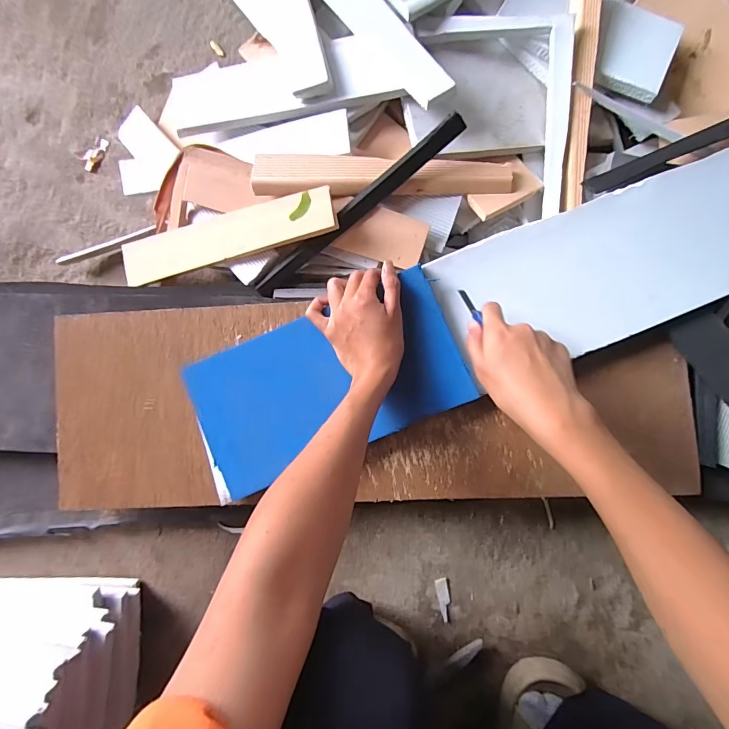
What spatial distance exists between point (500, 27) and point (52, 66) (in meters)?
0.594

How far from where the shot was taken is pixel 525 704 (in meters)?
0.476

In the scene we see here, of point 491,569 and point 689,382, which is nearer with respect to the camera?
point 689,382

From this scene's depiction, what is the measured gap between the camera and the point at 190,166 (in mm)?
470

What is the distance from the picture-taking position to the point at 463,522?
52.2 centimetres

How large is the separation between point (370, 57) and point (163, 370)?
0.428 metres

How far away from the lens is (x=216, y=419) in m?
0.451

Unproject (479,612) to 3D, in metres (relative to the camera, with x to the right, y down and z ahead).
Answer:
(0.142, 0.303, 0.521)

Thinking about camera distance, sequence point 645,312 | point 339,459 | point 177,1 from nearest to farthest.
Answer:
point 339,459 < point 645,312 < point 177,1

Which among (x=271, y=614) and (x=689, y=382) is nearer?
(x=271, y=614)

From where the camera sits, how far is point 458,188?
0.444 m

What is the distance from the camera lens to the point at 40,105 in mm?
561

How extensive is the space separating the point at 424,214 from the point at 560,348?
0.217 metres

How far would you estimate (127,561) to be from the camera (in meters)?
0.565

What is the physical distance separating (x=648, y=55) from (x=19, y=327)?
812mm

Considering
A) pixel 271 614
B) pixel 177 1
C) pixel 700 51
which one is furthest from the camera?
pixel 177 1

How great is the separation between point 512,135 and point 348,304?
277 millimetres

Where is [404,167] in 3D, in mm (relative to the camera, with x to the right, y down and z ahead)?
(44, -212, 429)

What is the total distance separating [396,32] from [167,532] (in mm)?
665

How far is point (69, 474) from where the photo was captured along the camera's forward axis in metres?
0.494

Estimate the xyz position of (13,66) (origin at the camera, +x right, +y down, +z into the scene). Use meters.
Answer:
(-0.481, -0.411, 0.560)

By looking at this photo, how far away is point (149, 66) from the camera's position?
21.53 inches

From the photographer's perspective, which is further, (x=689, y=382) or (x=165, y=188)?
(x=165, y=188)
